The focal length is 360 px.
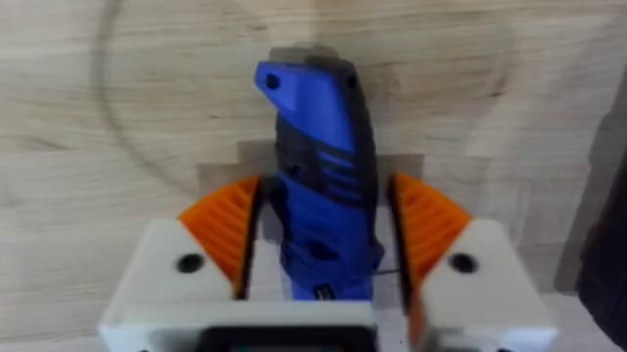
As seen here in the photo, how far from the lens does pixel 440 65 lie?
183 millimetres

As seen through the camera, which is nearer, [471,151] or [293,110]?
[293,110]

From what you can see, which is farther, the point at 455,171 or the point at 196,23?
the point at 455,171

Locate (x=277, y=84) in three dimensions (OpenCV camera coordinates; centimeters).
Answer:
(-2.0, -4.3, 18.0)

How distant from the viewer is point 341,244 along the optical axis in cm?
17.7

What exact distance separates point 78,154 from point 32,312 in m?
0.124

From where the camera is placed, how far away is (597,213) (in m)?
0.231

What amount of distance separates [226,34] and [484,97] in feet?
0.448

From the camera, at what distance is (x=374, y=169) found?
0.196m

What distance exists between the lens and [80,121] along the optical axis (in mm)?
181

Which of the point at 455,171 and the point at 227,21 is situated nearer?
the point at 227,21

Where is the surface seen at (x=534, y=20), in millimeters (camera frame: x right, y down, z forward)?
(107, -75, 178)

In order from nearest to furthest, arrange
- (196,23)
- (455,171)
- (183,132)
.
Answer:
(196,23)
(183,132)
(455,171)

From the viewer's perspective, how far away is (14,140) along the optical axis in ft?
0.598

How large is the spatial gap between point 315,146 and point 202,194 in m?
0.083

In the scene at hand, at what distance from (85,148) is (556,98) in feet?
0.833

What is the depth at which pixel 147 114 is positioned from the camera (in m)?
0.182

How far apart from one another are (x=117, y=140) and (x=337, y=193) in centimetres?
11.8

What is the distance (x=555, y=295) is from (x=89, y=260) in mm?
317

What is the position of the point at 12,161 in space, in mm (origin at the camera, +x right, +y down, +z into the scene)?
(-160, -5, 187)

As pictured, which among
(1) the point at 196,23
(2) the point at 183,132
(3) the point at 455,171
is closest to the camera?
(1) the point at 196,23

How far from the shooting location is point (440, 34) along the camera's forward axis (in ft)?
0.580

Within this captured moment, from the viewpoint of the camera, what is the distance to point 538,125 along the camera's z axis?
0.202m
